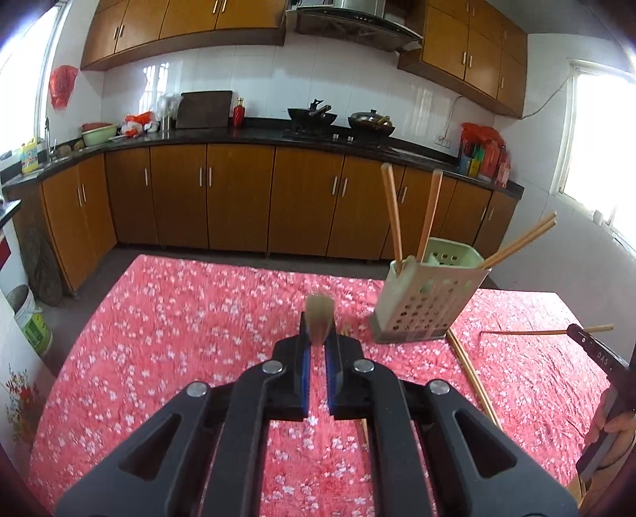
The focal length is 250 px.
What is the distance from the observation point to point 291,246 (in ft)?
5.00

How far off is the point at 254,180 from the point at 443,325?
119.9 centimetres

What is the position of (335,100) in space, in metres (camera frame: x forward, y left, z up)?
(1.516, -0.135, 1.166)

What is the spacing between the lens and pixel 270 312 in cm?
34.1

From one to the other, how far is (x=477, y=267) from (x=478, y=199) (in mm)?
1581

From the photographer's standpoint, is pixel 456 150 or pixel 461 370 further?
pixel 456 150

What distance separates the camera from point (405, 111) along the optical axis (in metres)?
1.59

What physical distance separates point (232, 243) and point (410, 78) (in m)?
1.83

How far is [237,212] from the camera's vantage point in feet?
4.42

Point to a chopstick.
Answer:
(318,318)

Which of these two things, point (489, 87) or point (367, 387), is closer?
point (367, 387)

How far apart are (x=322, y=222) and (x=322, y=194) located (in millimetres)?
177

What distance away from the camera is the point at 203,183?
121.8cm

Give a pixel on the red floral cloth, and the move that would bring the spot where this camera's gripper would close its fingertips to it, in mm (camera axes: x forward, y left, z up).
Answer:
[179, 338], offset (138, 178, -67)

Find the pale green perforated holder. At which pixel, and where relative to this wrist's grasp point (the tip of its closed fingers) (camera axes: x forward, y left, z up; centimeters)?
(425, 302), offset (15.4, -13.7, -1.9)

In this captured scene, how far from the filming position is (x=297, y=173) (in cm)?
126.8

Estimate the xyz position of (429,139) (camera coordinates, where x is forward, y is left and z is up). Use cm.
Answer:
(171.8, -94.2, 100.9)

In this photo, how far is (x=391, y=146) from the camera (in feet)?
5.70

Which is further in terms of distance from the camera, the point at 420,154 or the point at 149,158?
the point at 420,154

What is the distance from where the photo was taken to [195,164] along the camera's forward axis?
3.777 ft
